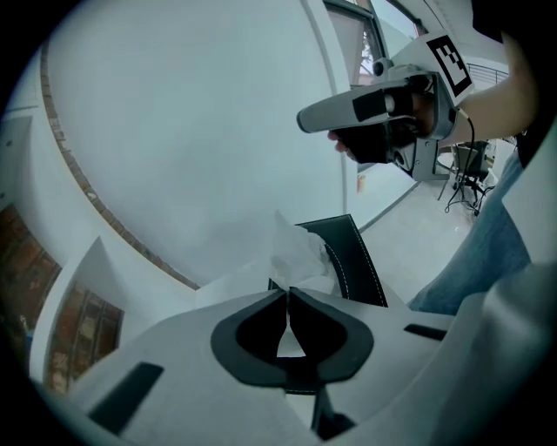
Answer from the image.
Question: How far from the camera would you say point <350, 120> is? No need to be exact.
Answer: 8 cm, roughly.

Question: How far from the camera would you say point <175, 125> is? No need to be exact.
Answer: 29 cm, roughly.

Question: How far from the camera would you say point <176, 131> is? No need to be exact.
Answer: 30 cm, roughly.

Question: How far from the camera would you say point <385, 128> is? No need to be exact.
Answer: 10 cm, roughly.

Question: How far from the camera would you say point <275, 125> is? No need to be exact.
Answer: 41 cm, roughly.

Question: How far from the camera would you say point <394, 240> is? No need to be exact.
Answer: 70 cm, roughly.

Question: Tell me how far into the scene point <397, 251> sits, measured from the camera. No need to be exact.
Answer: Roughly 65 cm from the viewpoint.

Question: Estimate, in the real 3D scene, the distance from point <275, 125> to point <176, 131>. No need to be exact.
Answer: Roughly 34 cm in a straight line.

